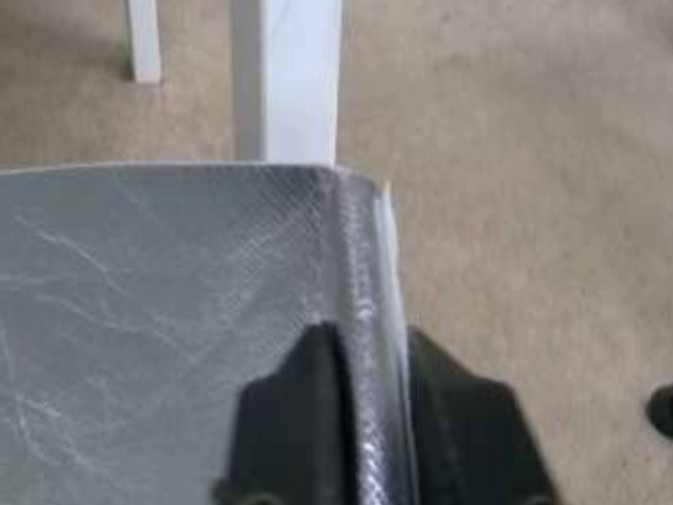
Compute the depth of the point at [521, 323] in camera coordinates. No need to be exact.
Roughly 56 cm from the viewpoint.
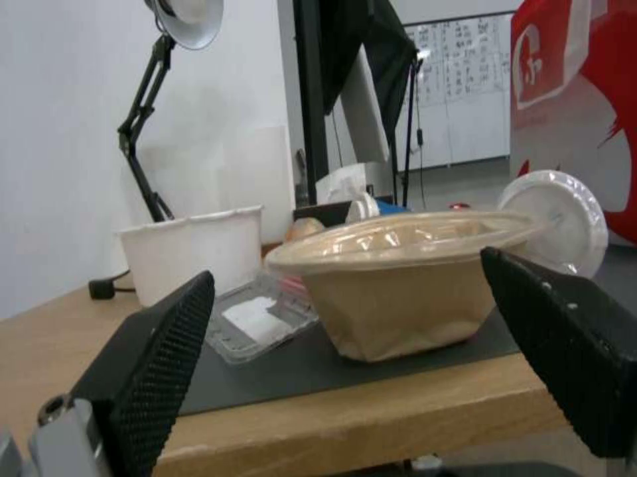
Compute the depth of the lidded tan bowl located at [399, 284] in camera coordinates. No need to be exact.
Roughly 20 cm from the viewpoint.
